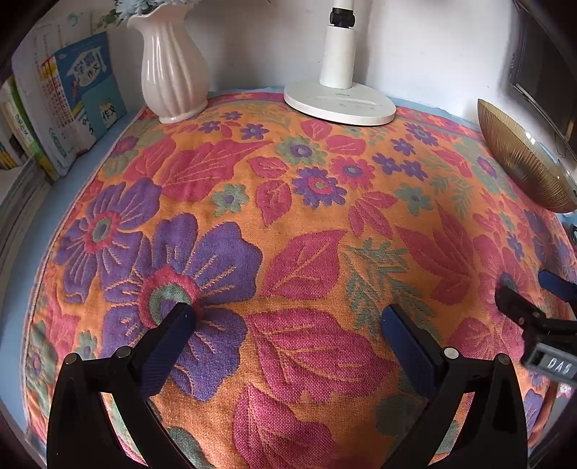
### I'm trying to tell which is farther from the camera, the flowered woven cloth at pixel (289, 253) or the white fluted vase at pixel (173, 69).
white fluted vase

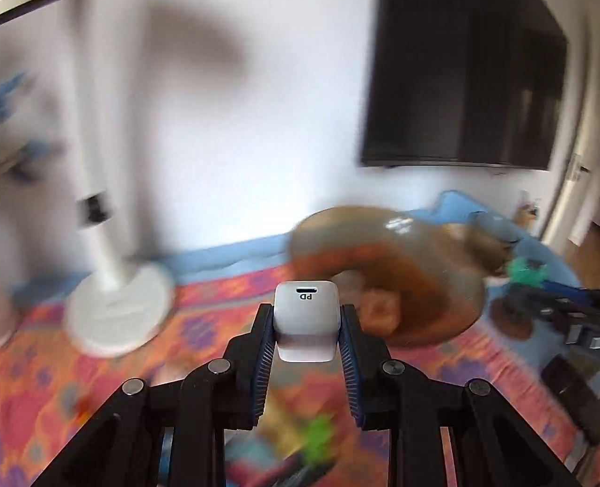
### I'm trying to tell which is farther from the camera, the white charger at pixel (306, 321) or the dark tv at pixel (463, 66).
dark tv

